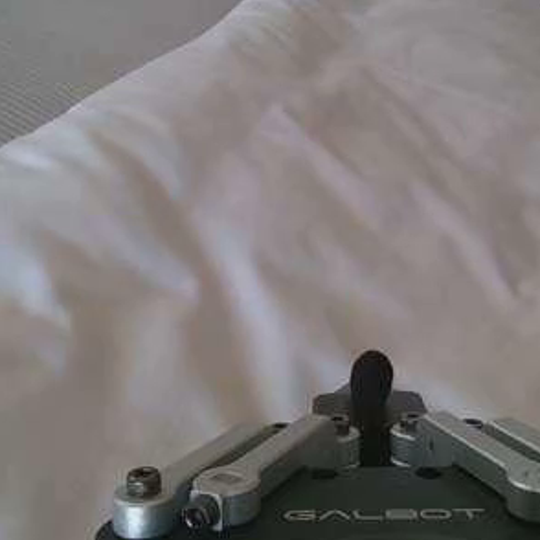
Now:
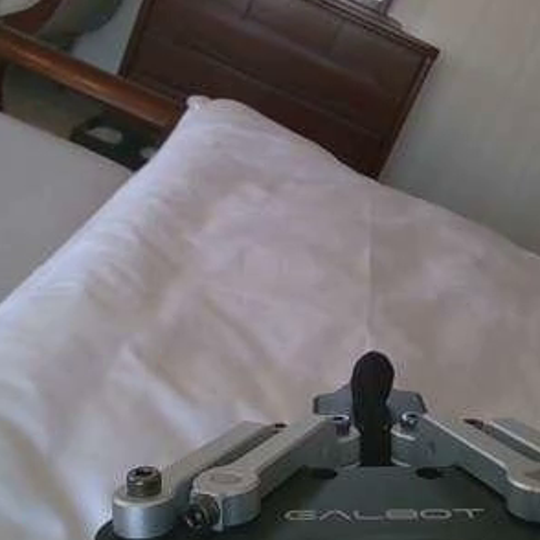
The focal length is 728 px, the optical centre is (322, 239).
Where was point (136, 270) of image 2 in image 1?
[289, 37]
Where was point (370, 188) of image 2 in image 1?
out of view
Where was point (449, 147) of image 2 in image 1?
out of view
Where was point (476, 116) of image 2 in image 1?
out of view
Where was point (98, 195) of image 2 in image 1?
out of view
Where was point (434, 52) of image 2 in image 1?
out of view
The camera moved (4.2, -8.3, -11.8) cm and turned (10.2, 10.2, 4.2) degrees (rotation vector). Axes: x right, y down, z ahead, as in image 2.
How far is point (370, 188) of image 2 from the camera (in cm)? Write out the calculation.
Match in image 1: out of view, so can't triangulate
Estimated depth: about 137.0 cm
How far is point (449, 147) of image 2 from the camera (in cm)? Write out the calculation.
Match in image 1: out of view, so can't triangulate
Estimated depth: about 347.9 cm
